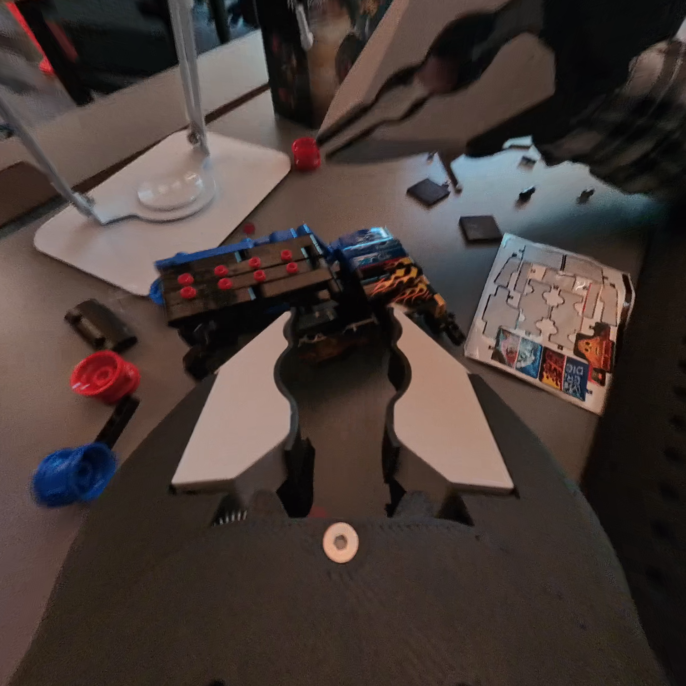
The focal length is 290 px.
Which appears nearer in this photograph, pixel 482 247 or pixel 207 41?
pixel 482 247

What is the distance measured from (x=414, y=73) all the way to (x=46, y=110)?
3.05 metres

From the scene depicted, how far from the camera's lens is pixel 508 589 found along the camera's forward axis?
1.72 inches

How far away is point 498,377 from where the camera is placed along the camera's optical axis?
0.667 feet

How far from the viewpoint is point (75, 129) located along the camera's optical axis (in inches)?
14.55

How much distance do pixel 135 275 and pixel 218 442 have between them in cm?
24.4

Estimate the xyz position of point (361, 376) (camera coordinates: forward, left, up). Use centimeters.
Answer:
(20.5, -1.3, -2.4)

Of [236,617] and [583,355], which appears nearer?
[236,617]

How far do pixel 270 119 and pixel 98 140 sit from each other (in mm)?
213

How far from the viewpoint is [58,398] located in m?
0.20

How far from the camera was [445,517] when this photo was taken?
0.07 m

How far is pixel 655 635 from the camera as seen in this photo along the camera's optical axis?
12.5 cm

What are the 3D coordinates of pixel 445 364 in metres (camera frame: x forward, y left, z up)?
(0.097, -0.034, -0.007)

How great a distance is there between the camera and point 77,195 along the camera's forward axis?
25.1 centimetres

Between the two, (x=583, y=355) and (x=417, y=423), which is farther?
(x=583, y=355)

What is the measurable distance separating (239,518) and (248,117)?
47.4 cm

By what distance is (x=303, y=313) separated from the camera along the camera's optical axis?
0.15 metres
